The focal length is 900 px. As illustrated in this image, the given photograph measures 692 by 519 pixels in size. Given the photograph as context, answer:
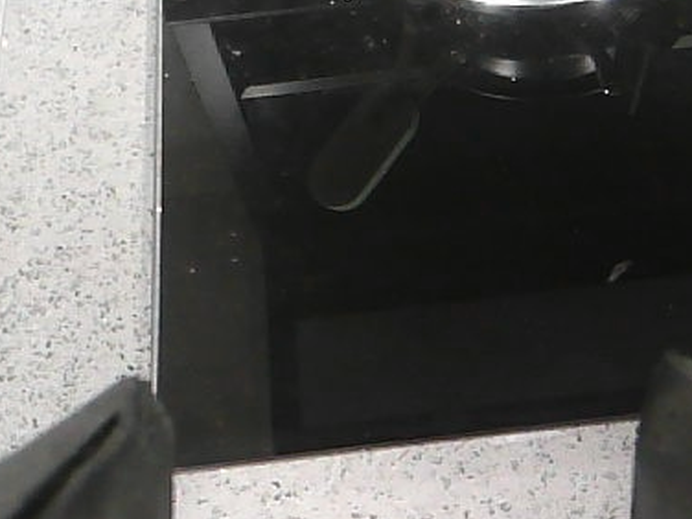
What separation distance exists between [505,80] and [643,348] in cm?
10.8

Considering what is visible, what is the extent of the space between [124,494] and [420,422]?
17.7cm

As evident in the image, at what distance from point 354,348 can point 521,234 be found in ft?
0.217

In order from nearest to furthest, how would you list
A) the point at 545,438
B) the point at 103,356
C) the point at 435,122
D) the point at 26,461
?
the point at 26,461 → the point at 545,438 → the point at 103,356 → the point at 435,122

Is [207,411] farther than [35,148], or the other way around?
[35,148]

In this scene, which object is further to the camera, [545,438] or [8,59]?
[8,59]

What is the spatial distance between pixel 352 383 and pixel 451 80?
0.382ft

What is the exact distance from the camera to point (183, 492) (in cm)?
27.0

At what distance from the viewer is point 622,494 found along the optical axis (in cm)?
25.7

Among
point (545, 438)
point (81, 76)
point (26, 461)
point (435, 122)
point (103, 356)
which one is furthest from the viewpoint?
point (81, 76)

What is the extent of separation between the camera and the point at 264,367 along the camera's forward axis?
0.283m

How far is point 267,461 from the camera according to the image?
27.2cm

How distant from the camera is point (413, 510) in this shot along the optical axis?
0.856 feet

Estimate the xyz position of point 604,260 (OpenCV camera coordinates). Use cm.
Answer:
(8.3, 0.0, 28.4)

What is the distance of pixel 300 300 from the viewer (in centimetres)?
29.0

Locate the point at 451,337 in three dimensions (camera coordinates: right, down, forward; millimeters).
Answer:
(33, 24, 279)

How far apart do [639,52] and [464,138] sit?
0.238 feet

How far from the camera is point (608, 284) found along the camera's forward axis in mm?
280

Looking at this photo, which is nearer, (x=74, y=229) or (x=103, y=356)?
(x=103, y=356)

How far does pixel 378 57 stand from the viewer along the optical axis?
1.076 ft

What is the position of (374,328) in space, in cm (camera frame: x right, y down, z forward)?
(0.9, 2.2, 28.3)

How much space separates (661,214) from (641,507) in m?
0.194

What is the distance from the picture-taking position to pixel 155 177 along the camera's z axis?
1.045ft
